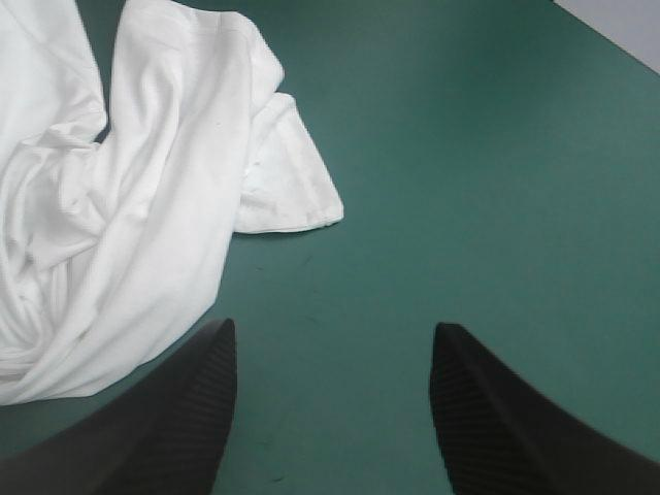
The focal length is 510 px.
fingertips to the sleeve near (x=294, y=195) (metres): 0.281
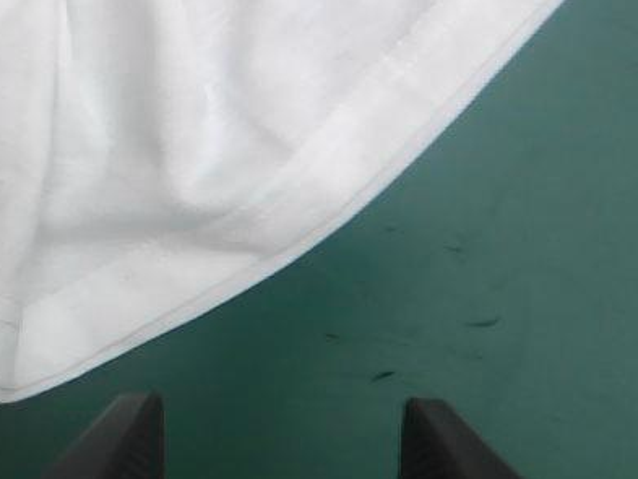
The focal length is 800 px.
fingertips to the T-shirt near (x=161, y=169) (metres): 0.115
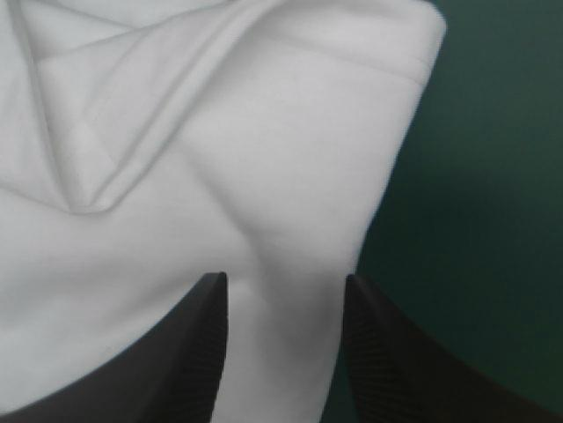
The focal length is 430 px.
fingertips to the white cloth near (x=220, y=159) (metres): 0.068
